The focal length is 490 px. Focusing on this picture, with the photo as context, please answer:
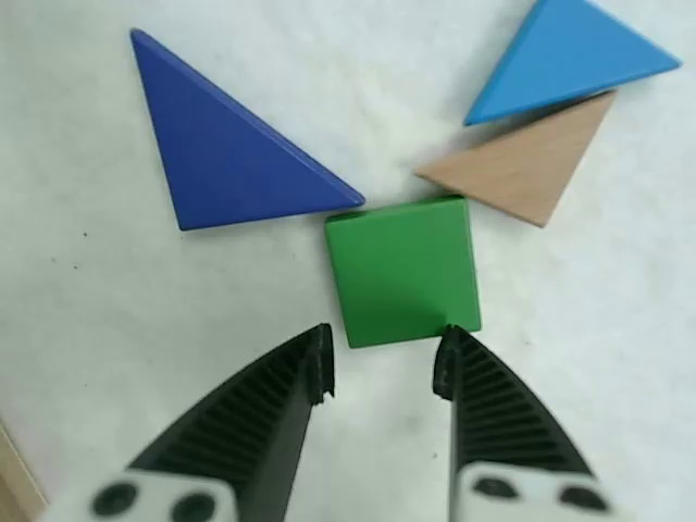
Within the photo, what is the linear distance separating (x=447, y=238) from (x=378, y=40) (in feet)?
0.160

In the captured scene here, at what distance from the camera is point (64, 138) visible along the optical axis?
12.7 centimetres

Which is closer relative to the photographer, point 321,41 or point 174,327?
point 321,41

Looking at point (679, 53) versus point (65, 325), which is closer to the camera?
point (679, 53)

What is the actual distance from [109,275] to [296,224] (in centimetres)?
5.6

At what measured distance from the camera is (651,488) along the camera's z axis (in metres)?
0.146

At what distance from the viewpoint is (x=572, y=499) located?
7.5 cm

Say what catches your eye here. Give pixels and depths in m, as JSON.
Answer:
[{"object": "dark blue triangle", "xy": [223, 141], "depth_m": 0.116}, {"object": "plain wooden triangle", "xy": [522, 163], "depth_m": 0.112}, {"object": "light blue triangle", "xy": [566, 54], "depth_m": 0.103}, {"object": "green square", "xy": [402, 266], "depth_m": 0.121}]

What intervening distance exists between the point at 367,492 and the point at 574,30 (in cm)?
13.8

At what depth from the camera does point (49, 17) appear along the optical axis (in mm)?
118

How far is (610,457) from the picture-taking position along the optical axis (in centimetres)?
14.4

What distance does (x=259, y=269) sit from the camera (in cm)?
13.4

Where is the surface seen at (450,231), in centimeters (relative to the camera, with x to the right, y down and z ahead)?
(2.1, -0.7, 11.8)

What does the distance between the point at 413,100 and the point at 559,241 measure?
51mm

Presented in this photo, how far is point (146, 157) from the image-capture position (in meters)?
0.127

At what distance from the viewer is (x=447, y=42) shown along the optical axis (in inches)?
4.46

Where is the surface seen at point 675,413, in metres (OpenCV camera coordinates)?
(0.088, 0.043, 0.138)

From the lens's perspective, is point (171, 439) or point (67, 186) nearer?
point (171, 439)
